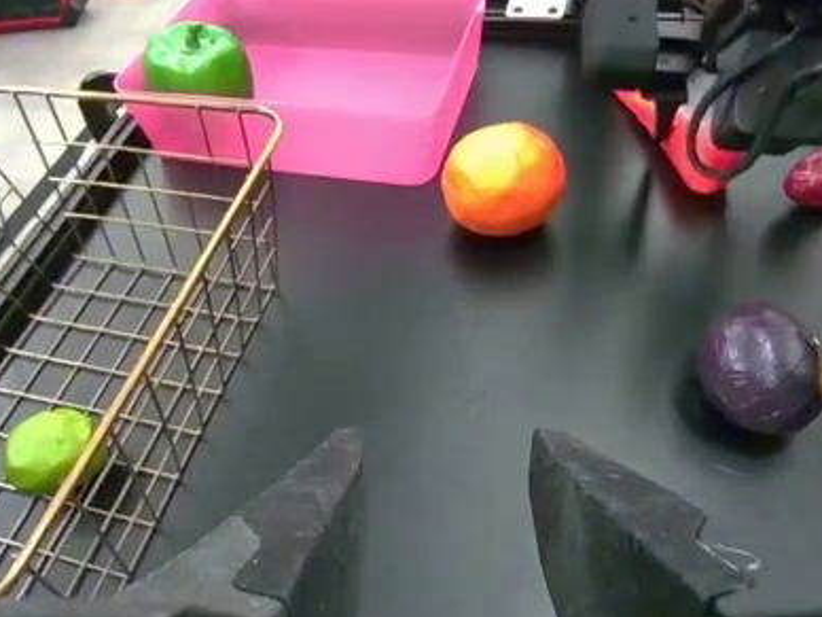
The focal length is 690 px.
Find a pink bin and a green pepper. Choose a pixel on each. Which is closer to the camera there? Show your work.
Pink bin: at (365, 45), depth ≈ 61.2 cm
Green pepper: at (195, 51), depth ≈ 51.6 cm
Depths: 51.6 < 61.2
Answer: green pepper
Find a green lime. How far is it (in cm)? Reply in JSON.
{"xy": [45, 446], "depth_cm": 35.2}
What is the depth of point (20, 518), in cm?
37.2
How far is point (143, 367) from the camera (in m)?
0.274
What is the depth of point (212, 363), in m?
0.425
